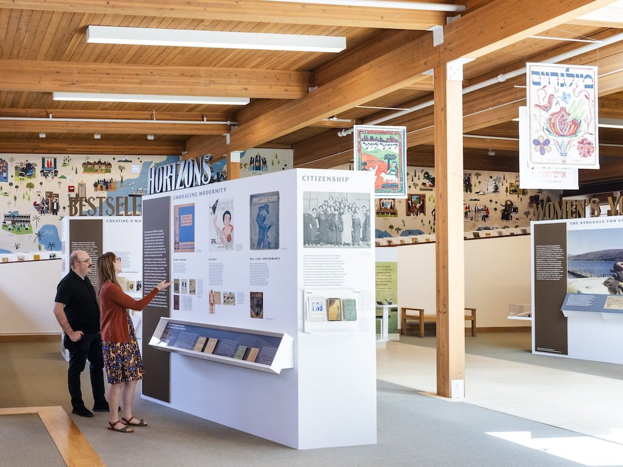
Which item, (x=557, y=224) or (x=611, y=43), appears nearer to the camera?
(x=611, y=43)

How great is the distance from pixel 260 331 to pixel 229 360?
412 mm

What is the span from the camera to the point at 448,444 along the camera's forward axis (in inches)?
246

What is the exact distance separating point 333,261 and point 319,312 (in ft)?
1.41

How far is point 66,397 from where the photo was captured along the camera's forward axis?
8.70 m

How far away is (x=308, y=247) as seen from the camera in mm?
6289

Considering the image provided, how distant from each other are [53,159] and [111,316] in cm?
1112

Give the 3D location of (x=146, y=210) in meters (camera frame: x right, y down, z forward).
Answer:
(-1.77, -0.24, 8.53)

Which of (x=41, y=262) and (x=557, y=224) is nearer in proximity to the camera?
(x=557, y=224)

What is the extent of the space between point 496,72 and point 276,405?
6.79 m

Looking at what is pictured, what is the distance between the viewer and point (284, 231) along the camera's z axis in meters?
6.37

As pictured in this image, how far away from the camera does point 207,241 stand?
7.43 meters

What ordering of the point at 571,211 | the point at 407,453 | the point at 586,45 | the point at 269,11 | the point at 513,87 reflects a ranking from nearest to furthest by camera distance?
the point at 407,453, the point at 269,11, the point at 586,45, the point at 513,87, the point at 571,211

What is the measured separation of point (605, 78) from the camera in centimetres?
1013

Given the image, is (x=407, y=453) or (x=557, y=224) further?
(x=557, y=224)

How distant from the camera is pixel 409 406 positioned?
25.9ft

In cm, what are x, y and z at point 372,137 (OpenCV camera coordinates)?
(82, -130, 1072)

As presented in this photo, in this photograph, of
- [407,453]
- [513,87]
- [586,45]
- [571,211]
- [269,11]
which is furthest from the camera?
[571,211]

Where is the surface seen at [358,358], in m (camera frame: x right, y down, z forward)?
(0.38, 1.01, 6.40)

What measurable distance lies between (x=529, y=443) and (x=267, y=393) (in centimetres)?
212

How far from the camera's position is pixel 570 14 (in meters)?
6.67

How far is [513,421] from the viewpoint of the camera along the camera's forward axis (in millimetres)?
7148

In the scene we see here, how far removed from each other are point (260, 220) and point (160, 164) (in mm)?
11263
